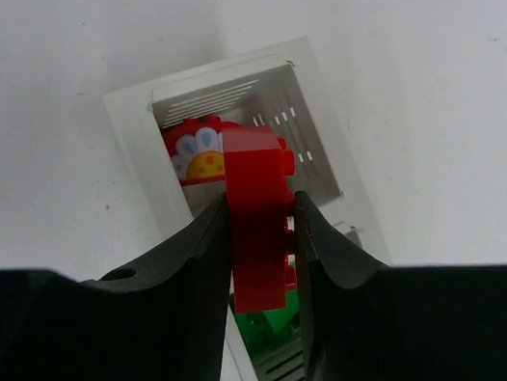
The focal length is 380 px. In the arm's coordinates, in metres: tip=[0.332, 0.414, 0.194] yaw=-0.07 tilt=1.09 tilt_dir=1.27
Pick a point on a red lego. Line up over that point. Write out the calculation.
Red lego: at (258, 158)
Spot straight below the gripper: (265, 201)
Error right in the picture ≈ -0.013 m
Error up in the picture ≈ 0.012 m
Picture right, in the arm's axes = (cos(yaw), sin(yaw)) = (cos(-0.07), sin(-0.07)) = (0.998, -0.070)
Picture up, in the arm's axes = (-sin(yaw), cos(yaw)) = (0.070, 0.998)
Move = error right · picture right + error up · picture up = -0.013 · (0.998, -0.070) + 0.012 · (0.070, 0.998) = (-0.012, 0.013) m
Target = tip + move = (0.332, 0.414) + (-0.012, 0.013) = (0.320, 0.427) m
Length of the move = √((-0.012)² + 0.013²) = 0.018 m
Lined up before the move (within 0.02 m)? 0.018 < 0.02, so yes
